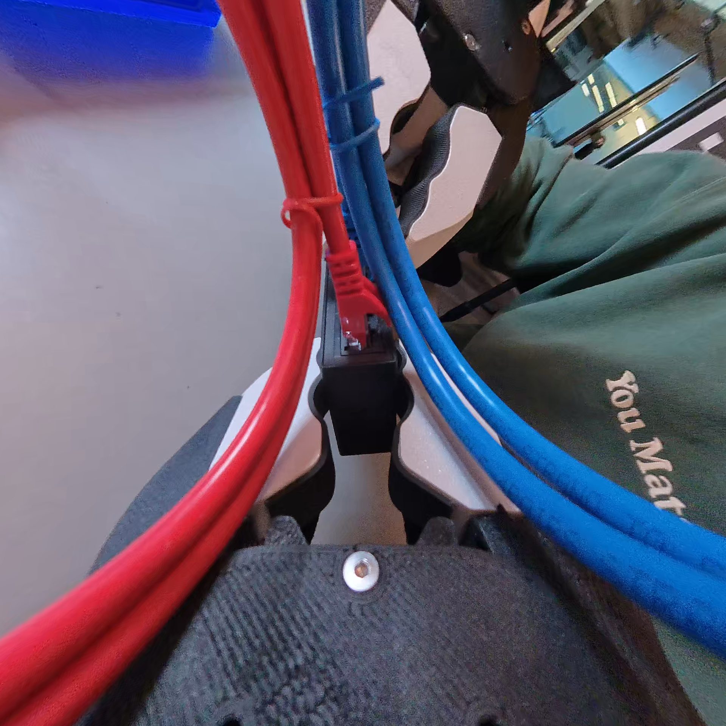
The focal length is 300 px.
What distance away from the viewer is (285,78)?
55 mm

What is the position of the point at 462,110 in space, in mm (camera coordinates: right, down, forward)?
(40, -103, 124)

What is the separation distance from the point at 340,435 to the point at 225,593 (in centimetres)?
6.8

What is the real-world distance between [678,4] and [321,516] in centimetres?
751.2

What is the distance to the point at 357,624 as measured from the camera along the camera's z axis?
1.74 inches

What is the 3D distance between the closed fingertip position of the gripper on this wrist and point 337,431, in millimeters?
48

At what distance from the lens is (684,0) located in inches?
156.64

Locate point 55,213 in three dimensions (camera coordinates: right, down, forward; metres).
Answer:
(-0.140, -0.068, 0.139)

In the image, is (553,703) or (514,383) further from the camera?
(514,383)

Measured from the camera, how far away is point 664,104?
4095mm

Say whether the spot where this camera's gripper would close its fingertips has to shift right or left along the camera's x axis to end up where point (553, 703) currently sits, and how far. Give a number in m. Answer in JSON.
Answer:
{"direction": "right", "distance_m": 0.024}

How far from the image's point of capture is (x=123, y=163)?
0.168 metres

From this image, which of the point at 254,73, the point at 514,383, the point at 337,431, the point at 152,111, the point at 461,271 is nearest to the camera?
the point at 254,73

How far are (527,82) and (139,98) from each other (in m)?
0.223

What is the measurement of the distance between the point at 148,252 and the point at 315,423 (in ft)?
0.480

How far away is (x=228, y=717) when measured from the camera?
3.7cm

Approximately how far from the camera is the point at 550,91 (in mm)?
846

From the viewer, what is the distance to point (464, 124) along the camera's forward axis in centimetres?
12.5

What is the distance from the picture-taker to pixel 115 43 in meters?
0.192

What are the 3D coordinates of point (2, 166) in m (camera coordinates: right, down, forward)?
(-0.156, -0.085, 0.132)

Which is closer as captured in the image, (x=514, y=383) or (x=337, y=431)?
(x=337, y=431)

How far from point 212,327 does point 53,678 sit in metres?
0.153

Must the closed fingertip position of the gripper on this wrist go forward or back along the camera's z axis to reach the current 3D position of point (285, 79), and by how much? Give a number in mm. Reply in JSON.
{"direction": "back", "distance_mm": 89}

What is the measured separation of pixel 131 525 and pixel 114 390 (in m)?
0.095

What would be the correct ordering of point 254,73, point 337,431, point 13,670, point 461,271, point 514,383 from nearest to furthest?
point 13,670 < point 254,73 < point 337,431 < point 514,383 < point 461,271

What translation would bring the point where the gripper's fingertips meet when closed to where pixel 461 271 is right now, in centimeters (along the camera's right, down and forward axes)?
(13.2, -11.3, 26.3)
